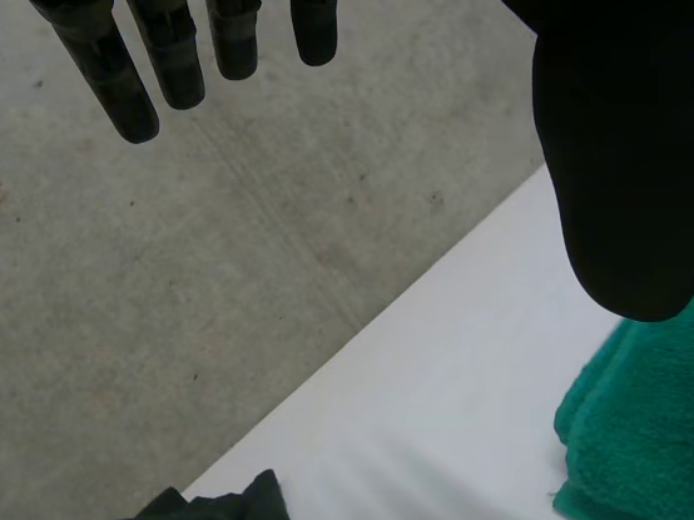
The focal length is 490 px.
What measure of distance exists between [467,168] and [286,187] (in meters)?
0.29

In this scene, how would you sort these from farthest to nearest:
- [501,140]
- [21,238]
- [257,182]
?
[501,140]
[257,182]
[21,238]

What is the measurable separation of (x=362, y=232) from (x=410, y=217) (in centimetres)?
8.0

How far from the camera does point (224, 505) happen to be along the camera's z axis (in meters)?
0.38

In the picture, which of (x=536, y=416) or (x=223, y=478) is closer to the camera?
(x=536, y=416)

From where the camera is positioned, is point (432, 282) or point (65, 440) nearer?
point (65, 440)

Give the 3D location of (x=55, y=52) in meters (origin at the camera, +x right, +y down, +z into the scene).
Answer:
(-0.345, -0.247, 0.563)

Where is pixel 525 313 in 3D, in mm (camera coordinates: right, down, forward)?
(164, 49, 457)

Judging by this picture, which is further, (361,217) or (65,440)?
(361,217)

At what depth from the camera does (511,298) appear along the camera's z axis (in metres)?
0.49

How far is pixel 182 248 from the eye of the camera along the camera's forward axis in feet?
2.01

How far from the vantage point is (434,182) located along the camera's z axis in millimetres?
745

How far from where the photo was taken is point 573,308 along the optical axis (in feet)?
1.36

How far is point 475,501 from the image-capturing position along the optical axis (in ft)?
1.01

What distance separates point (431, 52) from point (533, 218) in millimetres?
306

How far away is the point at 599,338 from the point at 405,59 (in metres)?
0.52

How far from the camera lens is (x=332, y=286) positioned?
0.68 meters

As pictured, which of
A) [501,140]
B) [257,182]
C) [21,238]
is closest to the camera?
[21,238]

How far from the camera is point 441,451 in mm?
367

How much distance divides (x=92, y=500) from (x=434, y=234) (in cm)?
56.5

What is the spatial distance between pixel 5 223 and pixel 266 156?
31.7cm

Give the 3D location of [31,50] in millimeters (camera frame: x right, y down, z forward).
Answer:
(-368, -245, 554)

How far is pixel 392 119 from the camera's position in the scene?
0.72 metres
